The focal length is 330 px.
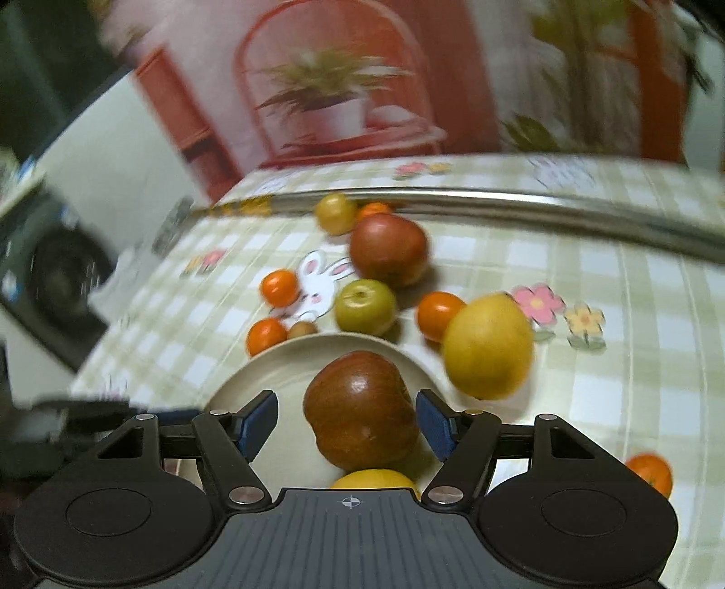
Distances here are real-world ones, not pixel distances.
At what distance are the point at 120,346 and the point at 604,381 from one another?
55.7 centimetres

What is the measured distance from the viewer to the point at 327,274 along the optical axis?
13.34 inches

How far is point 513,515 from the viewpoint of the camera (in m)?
0.046

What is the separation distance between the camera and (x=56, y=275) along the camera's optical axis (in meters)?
1.099

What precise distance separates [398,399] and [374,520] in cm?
9.5

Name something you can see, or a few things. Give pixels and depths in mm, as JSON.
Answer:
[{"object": "red apple", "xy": [361, 410], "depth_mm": 137}]

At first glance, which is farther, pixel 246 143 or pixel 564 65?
pixel 246 143

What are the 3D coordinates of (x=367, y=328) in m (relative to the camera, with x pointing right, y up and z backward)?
(0.015, -0.008, -0.239)

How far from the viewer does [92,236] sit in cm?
120.1

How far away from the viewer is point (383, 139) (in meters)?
0.635

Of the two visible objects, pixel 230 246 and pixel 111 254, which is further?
pixel 111 254

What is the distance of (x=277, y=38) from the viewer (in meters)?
0.496

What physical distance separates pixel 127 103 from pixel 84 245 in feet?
2.117

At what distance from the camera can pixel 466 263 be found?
28.0cm

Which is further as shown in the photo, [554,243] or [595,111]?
[595,111]

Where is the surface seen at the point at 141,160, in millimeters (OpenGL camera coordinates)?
(-852, 649, -1111)

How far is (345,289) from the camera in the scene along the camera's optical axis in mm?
254

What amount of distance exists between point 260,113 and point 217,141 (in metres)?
0.171
